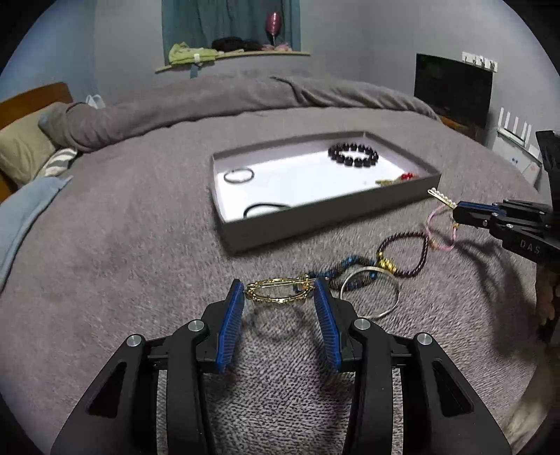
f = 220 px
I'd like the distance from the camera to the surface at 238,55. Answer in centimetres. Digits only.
161.4
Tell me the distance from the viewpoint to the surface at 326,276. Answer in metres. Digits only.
0.163
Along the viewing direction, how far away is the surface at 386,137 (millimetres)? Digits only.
435
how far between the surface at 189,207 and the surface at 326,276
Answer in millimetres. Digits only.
190
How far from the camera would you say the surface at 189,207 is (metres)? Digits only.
0.257
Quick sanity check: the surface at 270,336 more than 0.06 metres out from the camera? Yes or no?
Yes.
